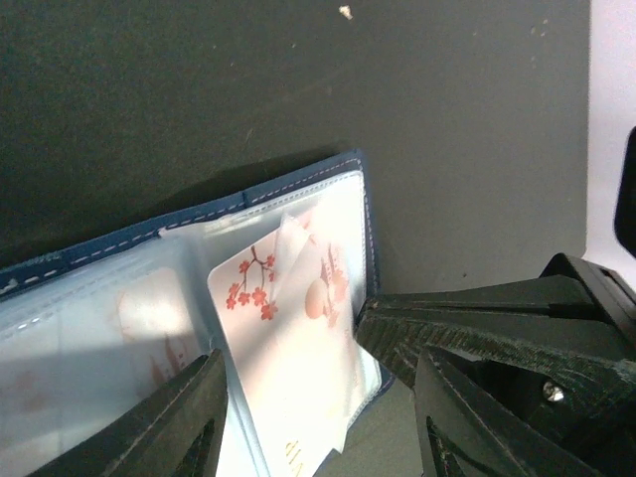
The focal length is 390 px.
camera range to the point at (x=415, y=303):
0.140 m
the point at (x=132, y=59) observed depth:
0.088 m
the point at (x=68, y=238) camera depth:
0.081 m
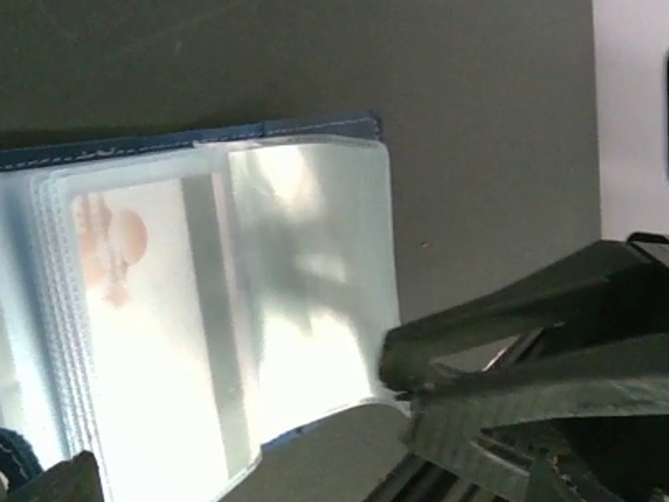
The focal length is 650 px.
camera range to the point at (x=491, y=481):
0.153 m
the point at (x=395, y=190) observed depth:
0.292 m
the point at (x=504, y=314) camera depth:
0.172 m
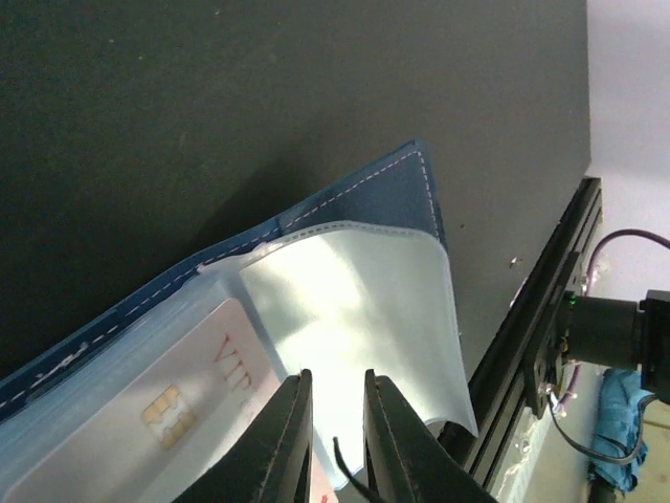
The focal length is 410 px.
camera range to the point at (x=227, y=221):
0.110 m
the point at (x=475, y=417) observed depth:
0.274 m
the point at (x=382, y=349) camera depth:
0.120 m
